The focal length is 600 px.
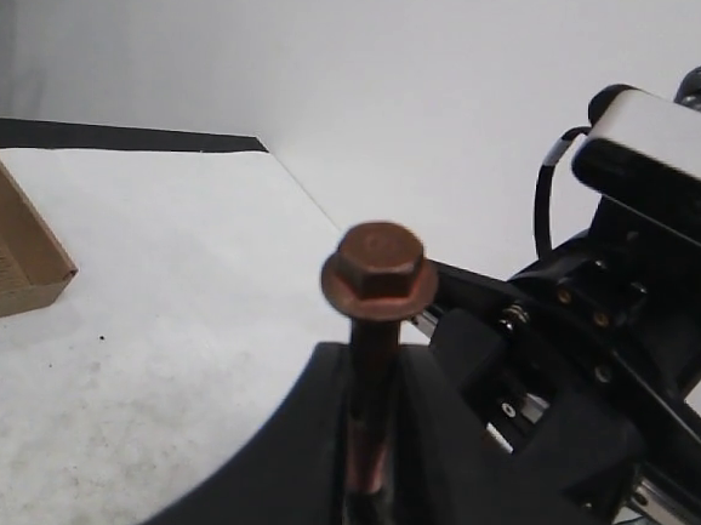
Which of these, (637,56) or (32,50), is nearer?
(637,56)

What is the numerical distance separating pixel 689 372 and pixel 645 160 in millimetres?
69

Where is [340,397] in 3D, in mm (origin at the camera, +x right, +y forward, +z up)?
(-2, 95, -21)

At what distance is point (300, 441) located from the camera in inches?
3.23

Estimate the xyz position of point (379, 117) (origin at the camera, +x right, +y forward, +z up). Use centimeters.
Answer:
(4.0, 83.6, 20.6)

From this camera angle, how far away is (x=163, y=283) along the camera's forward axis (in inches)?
23.12

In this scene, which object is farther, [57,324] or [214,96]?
[214,96]

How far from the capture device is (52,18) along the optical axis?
3.790ft

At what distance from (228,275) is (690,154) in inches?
21.75

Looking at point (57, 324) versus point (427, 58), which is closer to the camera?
point (57, 324)

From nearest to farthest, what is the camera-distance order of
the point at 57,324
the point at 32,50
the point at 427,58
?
the point at 57,324 → the point at 427,58 → the point at 32,50

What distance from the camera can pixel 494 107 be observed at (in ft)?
2.439

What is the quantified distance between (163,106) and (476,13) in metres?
0.585

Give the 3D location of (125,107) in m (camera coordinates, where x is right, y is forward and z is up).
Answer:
(-0.411, 1.100, 0.285)

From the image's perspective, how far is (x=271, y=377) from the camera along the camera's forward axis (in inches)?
23.27

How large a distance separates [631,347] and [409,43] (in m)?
0.690

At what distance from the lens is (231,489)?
0.231 ft

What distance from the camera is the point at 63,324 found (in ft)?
1.589

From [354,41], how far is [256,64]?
0.184 m

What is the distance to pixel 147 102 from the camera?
1.069 meters

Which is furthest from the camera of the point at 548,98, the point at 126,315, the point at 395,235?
the point at 548,98

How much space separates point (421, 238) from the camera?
2.753 ft
